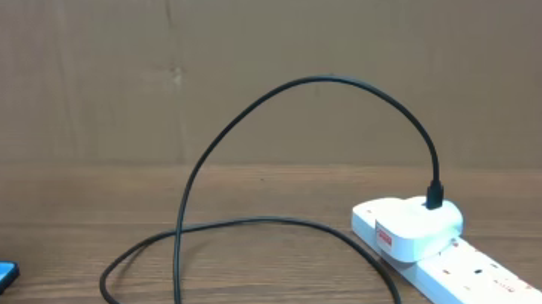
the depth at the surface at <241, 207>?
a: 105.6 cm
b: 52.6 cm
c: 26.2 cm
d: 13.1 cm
b: 52.6 cm
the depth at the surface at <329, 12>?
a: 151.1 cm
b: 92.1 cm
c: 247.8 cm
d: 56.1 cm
d: 56.1 cm
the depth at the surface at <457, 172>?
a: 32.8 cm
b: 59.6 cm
b: 59.6 cm
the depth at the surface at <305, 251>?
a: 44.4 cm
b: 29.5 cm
a: 44.4 cm
